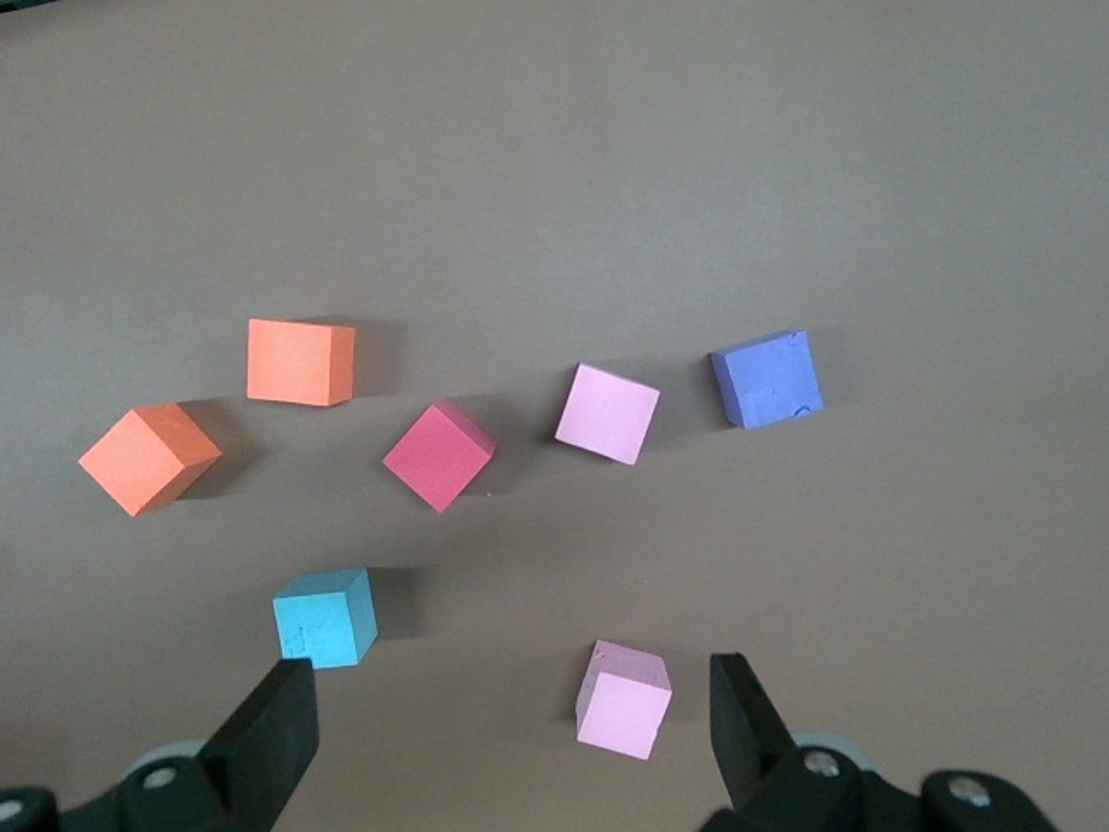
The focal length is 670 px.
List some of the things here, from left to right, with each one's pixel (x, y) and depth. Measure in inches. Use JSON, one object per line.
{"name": "orange cube", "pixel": [153, 455], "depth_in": 20.0}
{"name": "orange cube", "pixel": [298, 363], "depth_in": 19.6}
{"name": "blue cube", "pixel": [328, 619], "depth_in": 20.5}
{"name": "pink cube", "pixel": [444, 449], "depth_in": 19.8}
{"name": "pink cube", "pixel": [607, 415], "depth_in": 19.6}
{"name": "pink cube", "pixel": [624, 695], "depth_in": 20.5}
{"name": "blue cube", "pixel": [771, 378], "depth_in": 19.2}

